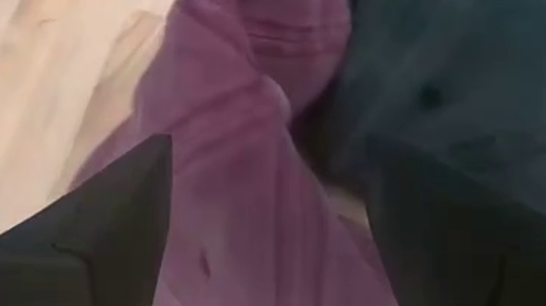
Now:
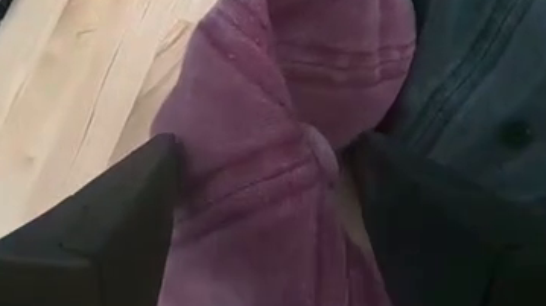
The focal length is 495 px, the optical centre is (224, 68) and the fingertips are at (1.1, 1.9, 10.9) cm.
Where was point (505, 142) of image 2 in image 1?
[424, 102]
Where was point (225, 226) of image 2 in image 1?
[206, 154]
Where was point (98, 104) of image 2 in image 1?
[59, 89]
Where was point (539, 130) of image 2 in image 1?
[450, 94]
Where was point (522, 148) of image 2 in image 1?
[437, 107]
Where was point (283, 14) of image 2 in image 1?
out of view
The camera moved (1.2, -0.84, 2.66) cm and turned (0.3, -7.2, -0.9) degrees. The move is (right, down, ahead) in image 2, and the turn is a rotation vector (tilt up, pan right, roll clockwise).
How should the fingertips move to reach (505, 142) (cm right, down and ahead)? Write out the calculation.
Same point in image 1: (424, 102)
Lens distortion: small
Without the rotation = (424, 102) rotated by (-0.3, 7.2, 0.9) degrees = (500, 111)
Shift in y = 111 - 142 = -31 px
Pixels from centre = 111 - 68 = 43 px
Depth = (focal length * move down - pixels from centre * move ahead) / shift = (495 * (-0.84) - 43 * 2.66) / (-31) = (-415.8 - 114.38) / (-31) = -530.18 / (-31) = 17.1 cm
Right of the camera = (x - centre x) * depth / focal length = (505 - 224) * 17.1 / 495 = 9.7 cm
Down from the camera = (y - centre y) * depth / focal length = (142 - 68) * 17.1 / 495 = 2.6 cm
From the fingertips = (right, down, depth) - fingertips = (9.7, 2.6, 17.1) - (1.1, 1.9, 10.9) = (8.6, 0.7, 6.2) cm
Would closing now pinch that exact spot? no
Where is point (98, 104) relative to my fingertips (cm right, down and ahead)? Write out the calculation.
Same point in image 1: (59, 89)
Lens distortion: small
Without the rotation = (59, 89) rotated by (-0.3, 7.2, 0.9) degrees = (125, 89)
Shift in x = 125 - 98 = 27 px
Pixels from centre = 125 - 224 = -99 px
Depth = (focal length * move right - pixels from centre * move ahead) / shift = (495 * 1.2 - (-99) * 2.66) / 27 = (594 - (-263.34)) / 27 = 857.34 / 27 = 31.8 cm
Right of the camera = (x - centre x) * depth / focal length = (98 - 224) * 31.8 / 495 = -8.1 cm
Down from the camera = (y - centre y) * depth / focal length = (104 - 68) * 31.8 / 495 = 2.3 cm
From the fingertips = (right, down, depth) - fingertips = (-8.1, 2.3, 31.8) - (1.1, 1.9, 10.9) = (-9.2, 0.4, 20.9) cm
Would closing now pinch that exact spot? no
